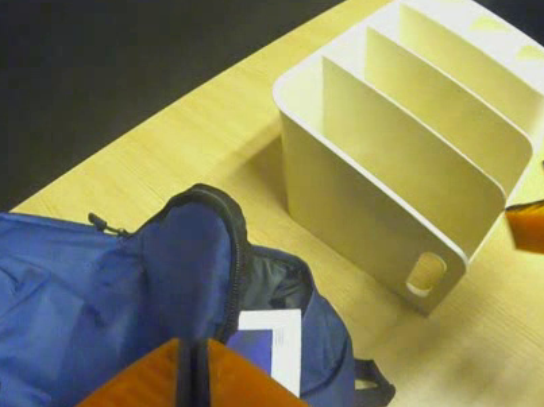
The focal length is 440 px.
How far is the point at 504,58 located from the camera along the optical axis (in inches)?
19.45

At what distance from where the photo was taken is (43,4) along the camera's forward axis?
0.333 m

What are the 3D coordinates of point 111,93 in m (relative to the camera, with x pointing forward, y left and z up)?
(0.515, 0.206, 0.163)

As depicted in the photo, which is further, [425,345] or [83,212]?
[83,212]

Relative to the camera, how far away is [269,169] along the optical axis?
1.854 ft

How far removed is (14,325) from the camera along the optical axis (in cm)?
32.6

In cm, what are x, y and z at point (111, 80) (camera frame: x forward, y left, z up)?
(49.6, 19.9, 17.8)

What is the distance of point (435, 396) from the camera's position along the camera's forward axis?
1.216 ft

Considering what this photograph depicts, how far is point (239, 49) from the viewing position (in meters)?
0.665

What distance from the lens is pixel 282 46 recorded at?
0.720 meters

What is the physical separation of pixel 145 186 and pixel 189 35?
0.811 ft

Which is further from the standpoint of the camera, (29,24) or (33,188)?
(33,188)

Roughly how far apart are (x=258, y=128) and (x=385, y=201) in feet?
0.977

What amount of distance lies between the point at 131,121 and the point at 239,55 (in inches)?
8.96

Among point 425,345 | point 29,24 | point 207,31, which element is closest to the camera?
point 29,24

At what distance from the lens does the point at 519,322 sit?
41.2 cm

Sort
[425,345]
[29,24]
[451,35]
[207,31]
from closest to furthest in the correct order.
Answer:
[29,24]
[425,345]
[451,35]
[207,31]

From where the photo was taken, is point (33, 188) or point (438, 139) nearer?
point (438, 139)

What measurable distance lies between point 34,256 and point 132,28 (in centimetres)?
32.0

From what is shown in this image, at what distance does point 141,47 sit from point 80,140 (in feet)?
0.549

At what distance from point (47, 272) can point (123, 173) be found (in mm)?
233

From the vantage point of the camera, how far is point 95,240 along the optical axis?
0.403m

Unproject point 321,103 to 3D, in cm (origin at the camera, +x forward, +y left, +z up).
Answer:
(46.4, -5.8, 12.4)
